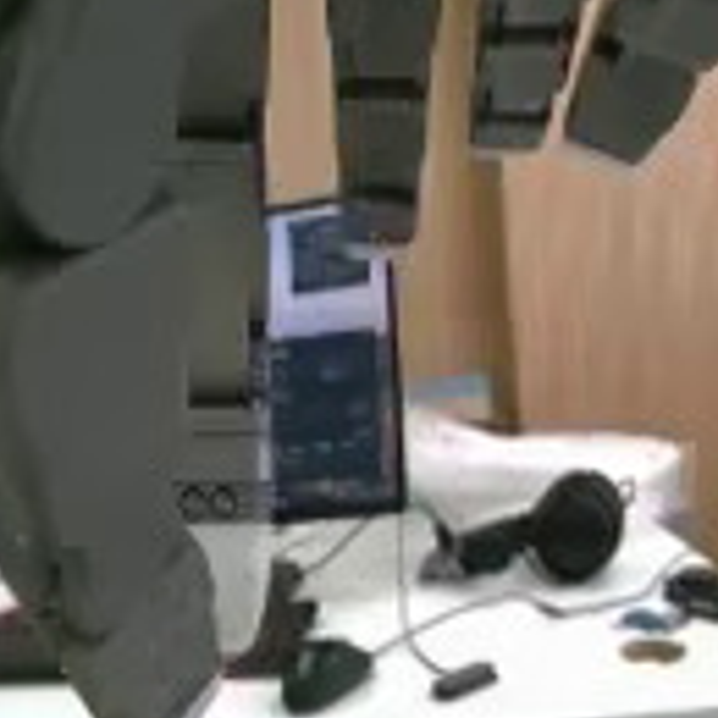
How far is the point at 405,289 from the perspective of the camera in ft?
9.034

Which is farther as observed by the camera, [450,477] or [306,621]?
[450,477]

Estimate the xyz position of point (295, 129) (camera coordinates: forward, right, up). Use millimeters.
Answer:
(2773, -232, 625)

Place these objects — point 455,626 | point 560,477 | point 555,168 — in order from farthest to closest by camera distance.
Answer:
point 555,168 → point 560,477 → point 455,626

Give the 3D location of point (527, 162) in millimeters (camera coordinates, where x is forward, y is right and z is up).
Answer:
(2459, 536, 470)

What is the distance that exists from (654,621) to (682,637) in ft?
0.145

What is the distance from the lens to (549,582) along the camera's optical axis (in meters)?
0.940

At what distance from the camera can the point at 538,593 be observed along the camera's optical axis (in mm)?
914

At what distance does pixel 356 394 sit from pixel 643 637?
41.2 centimetres

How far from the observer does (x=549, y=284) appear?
8.154ft

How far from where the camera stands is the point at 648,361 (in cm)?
249.7

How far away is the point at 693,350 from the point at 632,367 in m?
0.204

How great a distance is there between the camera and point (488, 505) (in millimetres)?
1059

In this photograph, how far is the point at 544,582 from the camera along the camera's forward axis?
3.089 feet

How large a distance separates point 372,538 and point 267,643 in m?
0.418

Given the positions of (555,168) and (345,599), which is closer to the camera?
(345,599)

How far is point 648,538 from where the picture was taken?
3.426 feet

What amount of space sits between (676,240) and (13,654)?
2233mm

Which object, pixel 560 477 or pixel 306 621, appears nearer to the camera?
pixel 306 621

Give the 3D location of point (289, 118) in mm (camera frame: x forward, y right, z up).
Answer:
(2774, -253, 655)

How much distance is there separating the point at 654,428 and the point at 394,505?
5.862ft

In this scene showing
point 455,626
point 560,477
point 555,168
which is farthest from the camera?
point 555,168

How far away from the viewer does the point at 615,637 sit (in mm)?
767
